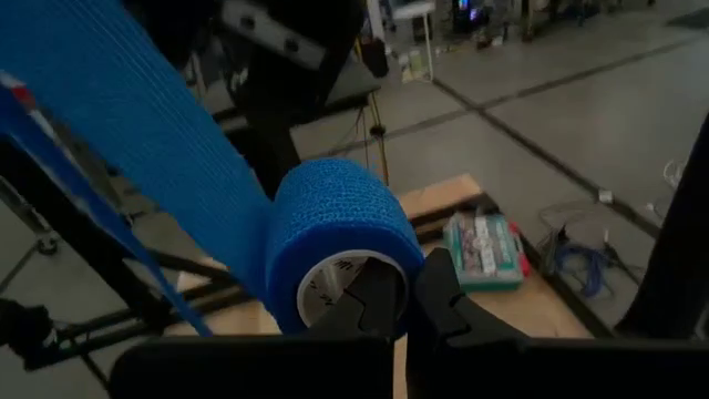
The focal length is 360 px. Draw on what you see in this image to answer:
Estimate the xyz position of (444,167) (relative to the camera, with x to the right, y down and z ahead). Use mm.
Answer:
(581, -224, 2392)

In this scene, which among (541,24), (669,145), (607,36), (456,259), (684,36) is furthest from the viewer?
(541,24)

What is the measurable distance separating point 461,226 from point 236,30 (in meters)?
0.61

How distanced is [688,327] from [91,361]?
4.953 feet

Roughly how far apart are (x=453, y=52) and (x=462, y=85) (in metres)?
1.05

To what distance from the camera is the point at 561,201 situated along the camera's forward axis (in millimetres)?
1887

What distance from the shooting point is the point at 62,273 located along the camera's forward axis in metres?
2.39

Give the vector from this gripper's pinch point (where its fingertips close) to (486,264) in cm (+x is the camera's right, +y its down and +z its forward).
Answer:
(21.2, 9.0, 50.8)

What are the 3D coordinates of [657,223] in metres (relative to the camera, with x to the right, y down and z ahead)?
(1.380, 0.100, 1.631)

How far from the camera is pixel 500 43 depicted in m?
4.03

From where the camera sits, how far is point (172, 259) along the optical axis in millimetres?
660

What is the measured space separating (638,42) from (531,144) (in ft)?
6.27

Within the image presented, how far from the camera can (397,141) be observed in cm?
284.7

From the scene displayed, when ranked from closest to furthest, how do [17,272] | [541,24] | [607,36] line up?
1. [17,272]
2. [607,36]
3. [541,24]

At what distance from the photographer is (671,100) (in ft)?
7.79

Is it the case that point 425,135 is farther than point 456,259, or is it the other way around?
point 425,135

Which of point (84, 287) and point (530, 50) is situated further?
point (530, 50)

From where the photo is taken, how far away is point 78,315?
2.01 meters

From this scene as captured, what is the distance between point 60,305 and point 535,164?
2991 mm

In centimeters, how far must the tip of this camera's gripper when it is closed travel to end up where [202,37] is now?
12.1

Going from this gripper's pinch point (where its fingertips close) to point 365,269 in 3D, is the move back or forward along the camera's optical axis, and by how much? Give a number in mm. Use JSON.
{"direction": "back", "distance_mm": 22}

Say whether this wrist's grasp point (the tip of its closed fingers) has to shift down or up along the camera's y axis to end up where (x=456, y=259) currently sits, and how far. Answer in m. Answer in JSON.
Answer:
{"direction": "down", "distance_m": 0.086}

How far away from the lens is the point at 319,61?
0.16 m

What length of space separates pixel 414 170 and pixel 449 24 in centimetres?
330.9

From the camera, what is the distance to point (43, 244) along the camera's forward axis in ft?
8.64

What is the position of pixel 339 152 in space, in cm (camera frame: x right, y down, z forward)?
(-14.1, -38.6, 283.2)

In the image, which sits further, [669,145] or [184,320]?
[669,145]
